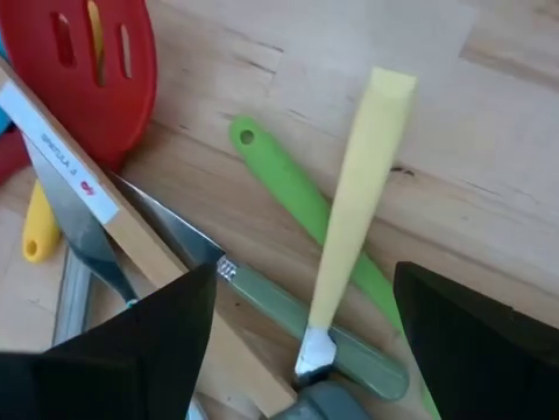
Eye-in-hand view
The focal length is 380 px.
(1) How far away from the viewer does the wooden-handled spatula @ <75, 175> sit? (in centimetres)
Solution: The wooden-handled spatula @ <75, 175> sits about 16.6 cm away.
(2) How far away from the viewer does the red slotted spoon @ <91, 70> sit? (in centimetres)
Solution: Around 17.1 cm.
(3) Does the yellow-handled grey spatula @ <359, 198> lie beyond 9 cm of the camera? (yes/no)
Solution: yes
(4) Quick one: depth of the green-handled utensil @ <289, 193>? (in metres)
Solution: Approximately 0.175 m.
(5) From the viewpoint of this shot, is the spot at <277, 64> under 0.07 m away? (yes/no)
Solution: no
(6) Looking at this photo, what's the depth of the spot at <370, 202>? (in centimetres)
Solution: About 15.1 cm.
